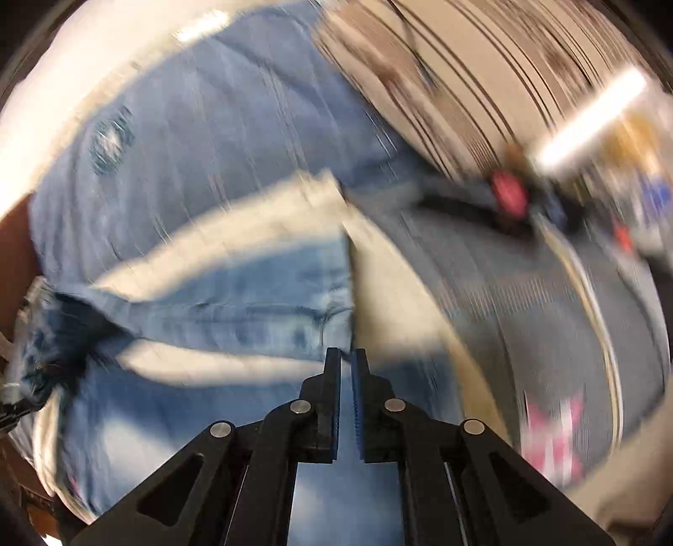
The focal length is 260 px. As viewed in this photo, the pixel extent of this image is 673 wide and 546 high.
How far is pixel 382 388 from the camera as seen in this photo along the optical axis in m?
0.092

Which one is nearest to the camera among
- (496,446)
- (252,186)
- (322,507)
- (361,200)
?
(496,446)

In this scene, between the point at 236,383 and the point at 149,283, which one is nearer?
the point at 236,383

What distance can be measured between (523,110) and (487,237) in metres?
0.183

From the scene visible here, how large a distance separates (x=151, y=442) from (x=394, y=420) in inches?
9.69

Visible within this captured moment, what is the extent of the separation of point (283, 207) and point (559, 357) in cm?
37.6

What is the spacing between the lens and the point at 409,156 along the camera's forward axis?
393 mm

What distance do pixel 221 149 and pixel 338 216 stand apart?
0.264m

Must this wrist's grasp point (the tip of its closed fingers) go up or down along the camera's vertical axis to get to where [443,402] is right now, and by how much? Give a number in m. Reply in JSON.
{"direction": "down", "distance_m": 0.040}

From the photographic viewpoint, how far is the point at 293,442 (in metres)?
0.066

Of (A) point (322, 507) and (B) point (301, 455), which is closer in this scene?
(B) point (301, 455)

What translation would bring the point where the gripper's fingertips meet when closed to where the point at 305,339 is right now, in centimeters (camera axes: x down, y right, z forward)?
(0.2, -2.7, 5.5)

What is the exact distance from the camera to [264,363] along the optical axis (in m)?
0.198

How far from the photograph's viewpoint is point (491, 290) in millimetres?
192

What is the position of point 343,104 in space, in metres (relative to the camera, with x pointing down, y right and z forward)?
(-0.302, 0.004, 0.353)

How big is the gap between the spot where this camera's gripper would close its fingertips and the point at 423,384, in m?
0.070

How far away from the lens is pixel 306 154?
387 millimetres

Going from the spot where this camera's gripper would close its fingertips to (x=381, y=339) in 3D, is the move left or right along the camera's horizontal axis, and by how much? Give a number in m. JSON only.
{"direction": "right", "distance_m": 0.029}

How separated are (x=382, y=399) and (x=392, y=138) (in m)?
0.415

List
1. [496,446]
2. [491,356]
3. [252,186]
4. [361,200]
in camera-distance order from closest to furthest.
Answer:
[496,446], [491,356], [361,200], [252,186]

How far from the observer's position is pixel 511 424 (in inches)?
5.01

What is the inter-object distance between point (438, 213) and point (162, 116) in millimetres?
514

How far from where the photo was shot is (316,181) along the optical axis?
1.235ft

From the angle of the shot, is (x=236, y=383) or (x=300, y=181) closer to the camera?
(x=236, y=383)

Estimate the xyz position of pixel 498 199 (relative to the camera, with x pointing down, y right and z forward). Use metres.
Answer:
(-0.104, 0.189, 0.259)

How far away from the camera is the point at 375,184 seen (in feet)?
1.249

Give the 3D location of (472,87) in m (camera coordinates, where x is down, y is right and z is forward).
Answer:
(-0.225, 0.148, 0.199)
